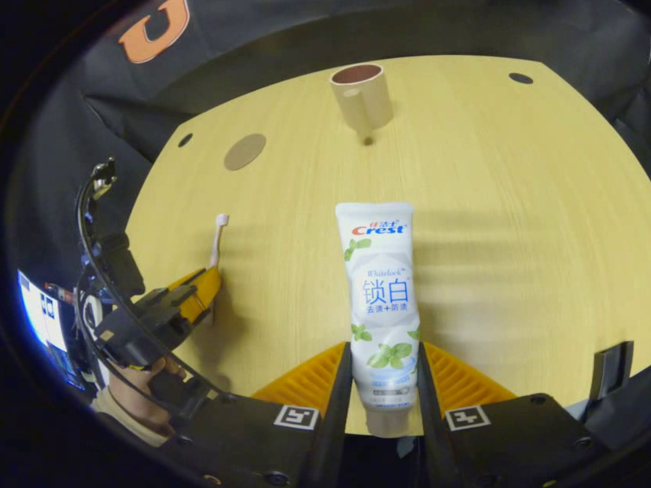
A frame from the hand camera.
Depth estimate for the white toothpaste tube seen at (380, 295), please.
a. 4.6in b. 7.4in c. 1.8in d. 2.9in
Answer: a
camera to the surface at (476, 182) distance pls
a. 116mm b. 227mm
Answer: b
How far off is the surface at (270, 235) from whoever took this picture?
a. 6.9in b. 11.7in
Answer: b
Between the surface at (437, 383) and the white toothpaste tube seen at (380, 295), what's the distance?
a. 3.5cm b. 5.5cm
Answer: b
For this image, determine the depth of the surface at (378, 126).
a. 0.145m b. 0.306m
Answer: b
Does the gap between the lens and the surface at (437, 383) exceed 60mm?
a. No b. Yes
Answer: b
